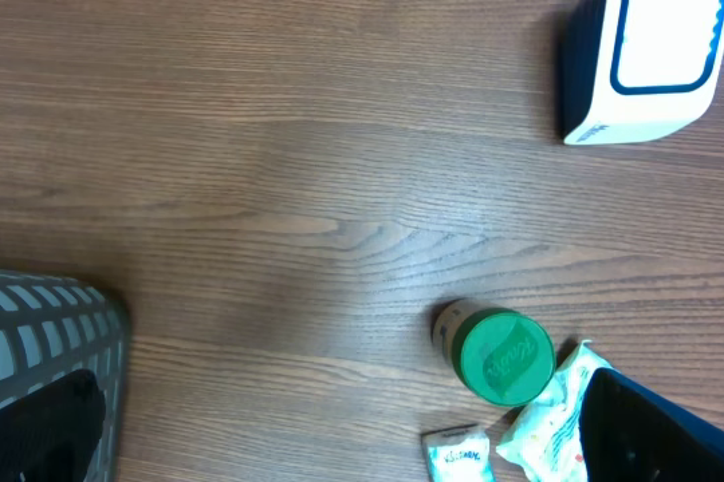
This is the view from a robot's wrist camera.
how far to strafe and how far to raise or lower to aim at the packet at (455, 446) 4.5 inches to the right, 9.2 inches down
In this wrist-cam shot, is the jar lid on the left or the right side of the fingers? right
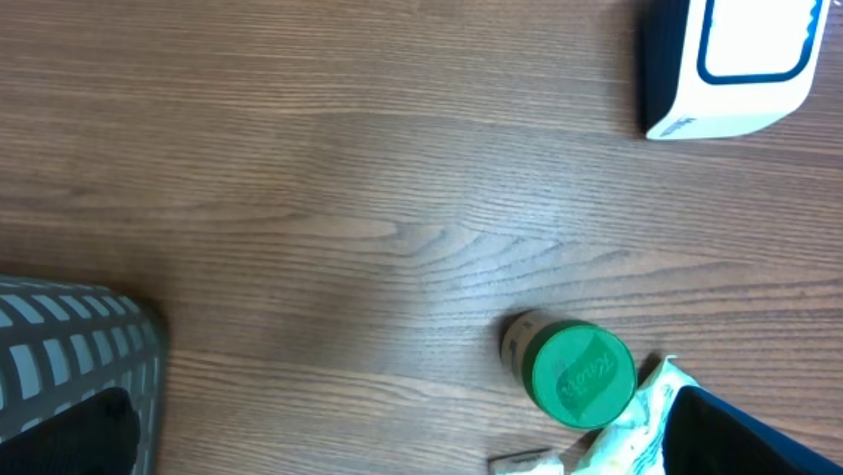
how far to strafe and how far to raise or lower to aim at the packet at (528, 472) 4.6 inches to the right, 9.2 inches down
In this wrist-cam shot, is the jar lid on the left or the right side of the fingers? right
